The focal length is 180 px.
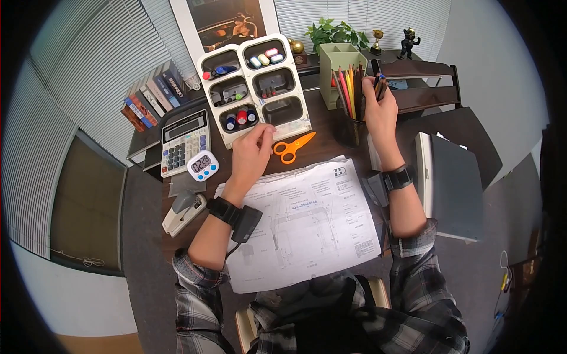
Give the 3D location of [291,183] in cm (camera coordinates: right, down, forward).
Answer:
(2.5, 2.4, 35.2)

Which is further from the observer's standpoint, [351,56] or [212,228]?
[351,56]

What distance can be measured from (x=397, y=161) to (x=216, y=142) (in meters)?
0.40

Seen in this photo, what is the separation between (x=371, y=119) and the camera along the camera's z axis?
10.31 inches

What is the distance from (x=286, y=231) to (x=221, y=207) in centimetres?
12.3

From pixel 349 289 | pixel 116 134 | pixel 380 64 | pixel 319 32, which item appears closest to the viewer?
pixel 349 289

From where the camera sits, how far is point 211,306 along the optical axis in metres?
0.23

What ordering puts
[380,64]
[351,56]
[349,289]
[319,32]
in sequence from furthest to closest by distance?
[319,32] → [380,64] → [349,289] → [351,56]

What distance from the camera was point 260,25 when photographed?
0.75 m

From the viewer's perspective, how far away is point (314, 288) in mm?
403

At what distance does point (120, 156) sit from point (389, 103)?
1885 mm

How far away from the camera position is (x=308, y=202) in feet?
1.09

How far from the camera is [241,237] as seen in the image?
0.30m

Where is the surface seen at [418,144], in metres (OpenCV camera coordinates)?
(0.431, -0.080, 0.428)

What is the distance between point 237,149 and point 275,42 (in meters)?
0.23

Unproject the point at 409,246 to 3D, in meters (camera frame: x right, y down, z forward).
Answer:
(0.231, 0.132, 0.236)

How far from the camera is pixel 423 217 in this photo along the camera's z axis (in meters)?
0.24

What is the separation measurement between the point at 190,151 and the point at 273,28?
30.54 inches

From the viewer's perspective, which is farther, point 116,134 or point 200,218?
point 116,134

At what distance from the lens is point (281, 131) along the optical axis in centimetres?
38.6

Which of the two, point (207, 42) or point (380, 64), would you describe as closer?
point (380, 64)

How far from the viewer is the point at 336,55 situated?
0.33 m

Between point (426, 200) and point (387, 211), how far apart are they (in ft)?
0.60
